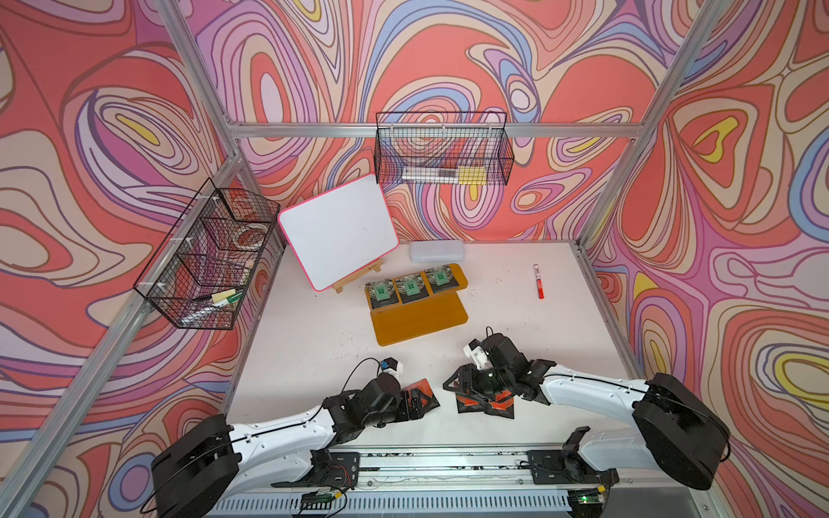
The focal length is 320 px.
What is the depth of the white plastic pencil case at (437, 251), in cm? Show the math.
Edges: (409, 251), (465, 251)
True size ~ 21.1 cm
Size in the image = 465 - 409 = 56 px
Distance = focal length * true size / size in the image = 320 * 21.1 / 56 = 120.6 cm
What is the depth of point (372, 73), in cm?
82.7
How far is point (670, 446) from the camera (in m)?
0.42
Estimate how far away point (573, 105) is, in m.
0.89
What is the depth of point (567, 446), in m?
0.67
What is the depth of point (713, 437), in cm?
43.8
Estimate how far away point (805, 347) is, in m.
0.54
